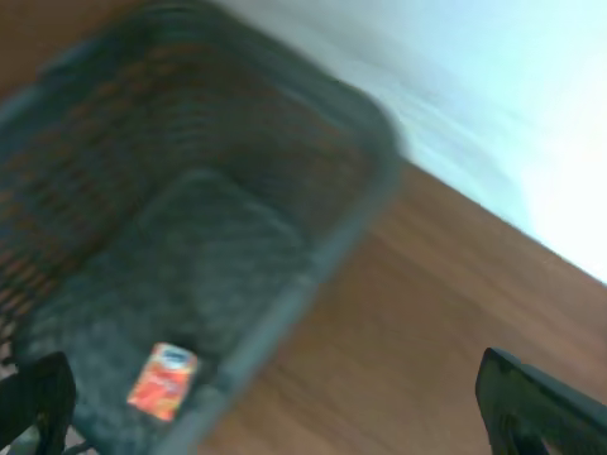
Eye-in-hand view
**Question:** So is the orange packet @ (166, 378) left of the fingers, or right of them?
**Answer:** That's left.

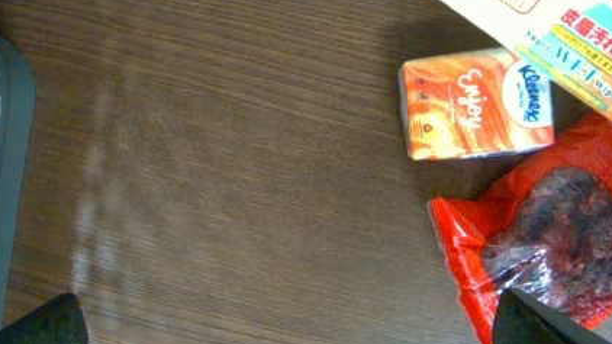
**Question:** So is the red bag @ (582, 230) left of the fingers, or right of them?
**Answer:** That's right.

